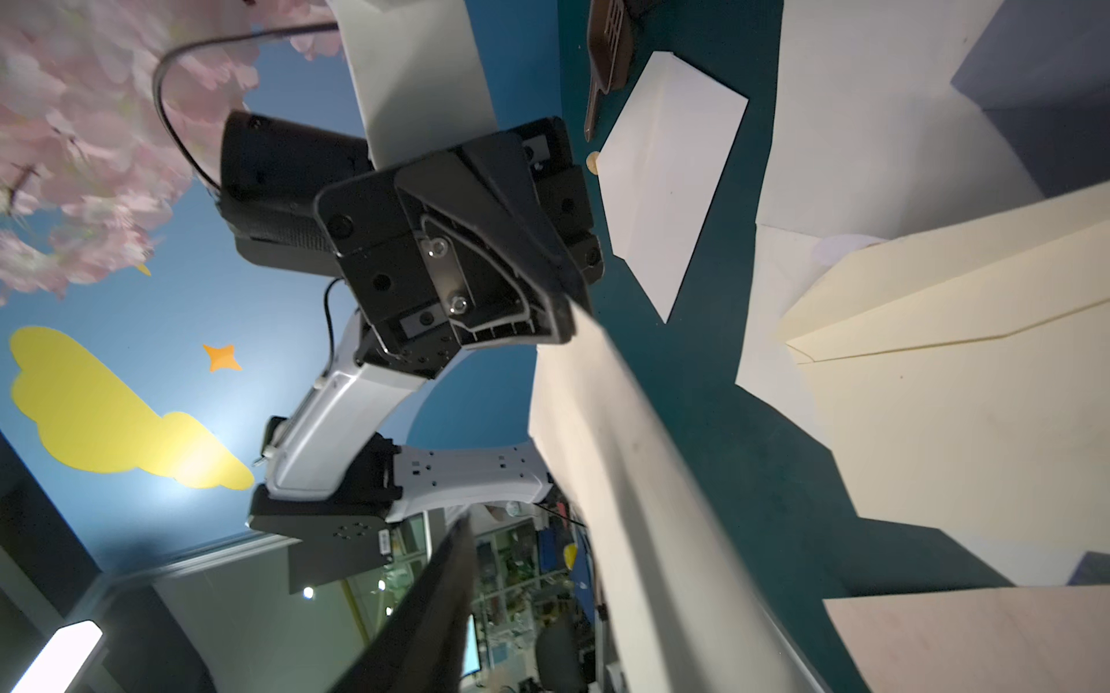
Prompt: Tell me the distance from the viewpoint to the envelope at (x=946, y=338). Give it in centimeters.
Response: The envelope at (x=946, y=338) lies at roughly 18.6 cm from the camera.

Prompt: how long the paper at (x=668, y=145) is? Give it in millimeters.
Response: The span of the paper at (x=668, y=145) along its longest direction is 207 mm.

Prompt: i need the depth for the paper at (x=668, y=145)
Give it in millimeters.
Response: From the lens, the paper at (x=668, y=145) is about 369 mm away.

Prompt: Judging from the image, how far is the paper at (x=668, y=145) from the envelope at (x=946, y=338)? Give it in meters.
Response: From the paper at (x=668, y=145) to the envelope at (x=946, y=338) it is 0.258 m.

